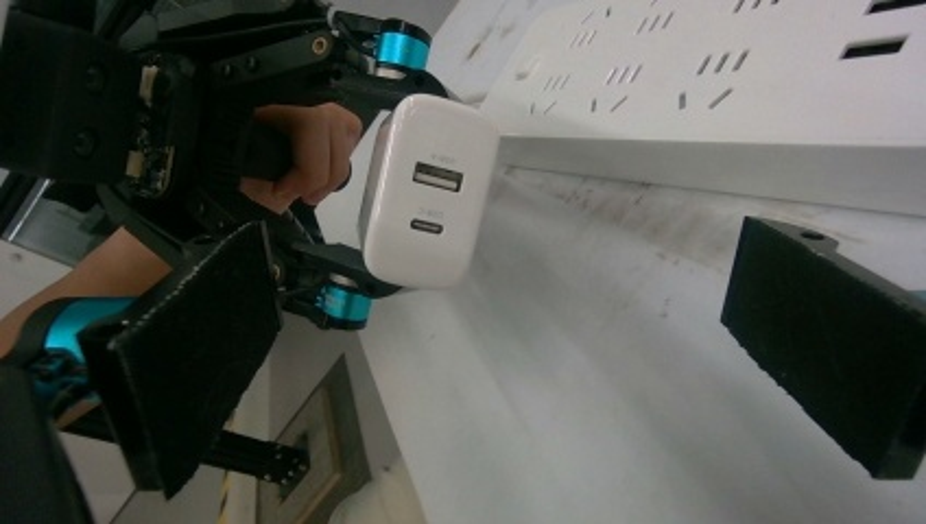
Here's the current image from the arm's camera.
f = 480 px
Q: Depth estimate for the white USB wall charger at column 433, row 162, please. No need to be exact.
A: It's 117 mm away.
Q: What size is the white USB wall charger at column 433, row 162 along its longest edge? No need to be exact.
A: I'd put the white USB wall charger at column 433, row 162 at 47 mm.
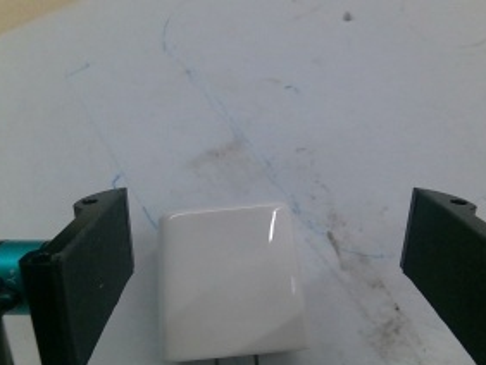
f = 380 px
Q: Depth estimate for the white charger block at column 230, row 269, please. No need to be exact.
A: It's 120 mm away.
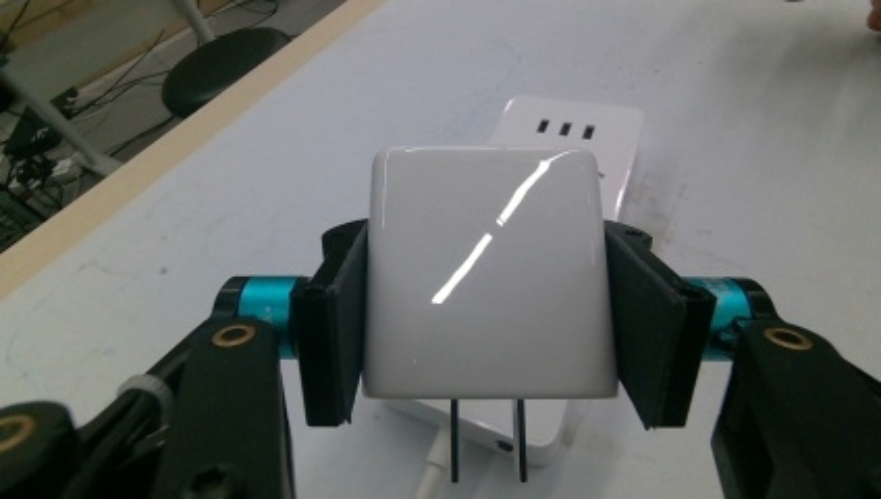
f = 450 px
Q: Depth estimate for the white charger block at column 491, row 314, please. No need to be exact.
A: It's 90 mm away.
